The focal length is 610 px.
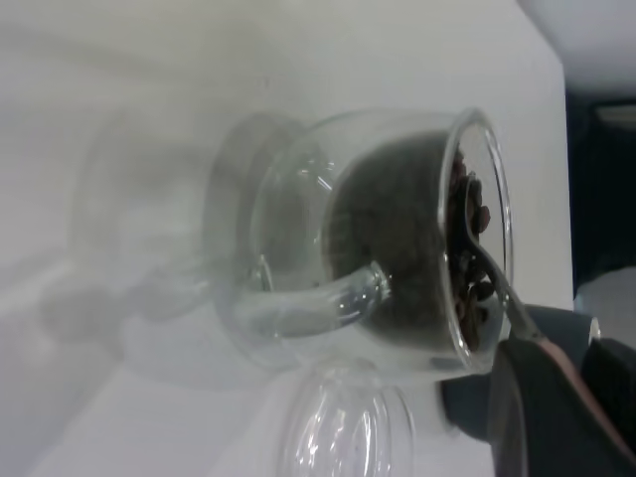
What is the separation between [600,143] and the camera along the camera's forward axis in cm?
114.2

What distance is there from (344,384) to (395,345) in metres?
0.09

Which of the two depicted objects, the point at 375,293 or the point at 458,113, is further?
the point at 458,113

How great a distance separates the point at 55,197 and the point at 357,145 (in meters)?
0.18

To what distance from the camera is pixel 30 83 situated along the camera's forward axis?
0.501 ft

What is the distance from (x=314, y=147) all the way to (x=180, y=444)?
13.8 centimetres

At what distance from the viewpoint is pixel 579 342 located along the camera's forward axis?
14.32 inches

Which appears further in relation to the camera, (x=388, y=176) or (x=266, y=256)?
(x=266, y=256)

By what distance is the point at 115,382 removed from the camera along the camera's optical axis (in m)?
0.17

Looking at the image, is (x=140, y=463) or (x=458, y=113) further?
(x=458, y=113)

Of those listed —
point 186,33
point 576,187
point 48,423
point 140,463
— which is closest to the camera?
point 48,423

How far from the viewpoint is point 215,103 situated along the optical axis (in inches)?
8.44

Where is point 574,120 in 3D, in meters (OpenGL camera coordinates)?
(0.467, 0.234, -1.149)

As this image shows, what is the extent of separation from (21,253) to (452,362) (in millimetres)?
130

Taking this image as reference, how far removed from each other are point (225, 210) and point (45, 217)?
0.07m

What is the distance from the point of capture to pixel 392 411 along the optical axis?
335 mm

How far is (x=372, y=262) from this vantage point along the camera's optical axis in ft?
0.62

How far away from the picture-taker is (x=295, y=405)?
0.25 m

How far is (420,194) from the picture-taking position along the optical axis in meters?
0.18

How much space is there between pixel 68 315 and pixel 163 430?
5.1cm

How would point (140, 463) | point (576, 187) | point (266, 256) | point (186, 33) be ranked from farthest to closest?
point (576, 187), point (266, 256), point (186, 33), point (140, 463)

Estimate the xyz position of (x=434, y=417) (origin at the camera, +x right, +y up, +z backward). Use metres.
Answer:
(0.070, -0.111, -0.392)

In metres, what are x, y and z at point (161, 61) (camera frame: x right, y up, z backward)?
(-0.051, 0.058, -0.193)
